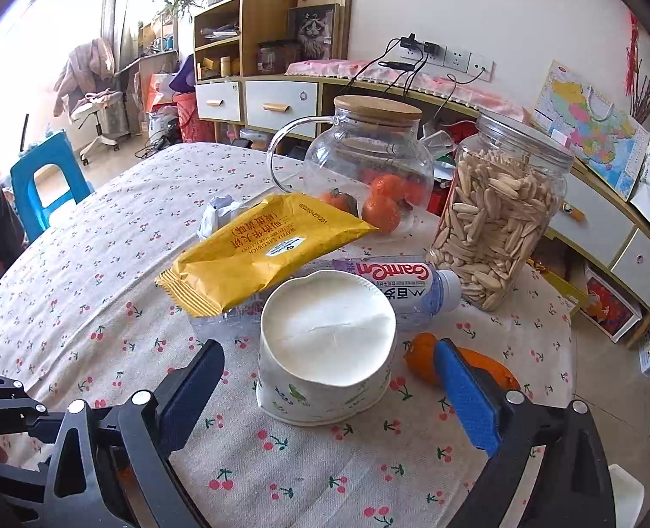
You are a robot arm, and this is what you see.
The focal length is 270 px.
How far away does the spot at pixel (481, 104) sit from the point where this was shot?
50.9 centimeters.
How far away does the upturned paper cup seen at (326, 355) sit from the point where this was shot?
9.4 centimeters.
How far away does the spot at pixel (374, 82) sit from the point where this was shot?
64.9 centimeters.
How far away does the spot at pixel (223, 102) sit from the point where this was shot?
96.7 centimeters.
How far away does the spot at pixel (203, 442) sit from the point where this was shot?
12.3 centimeters.
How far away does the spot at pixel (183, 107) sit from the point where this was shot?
117.3 centimeters.
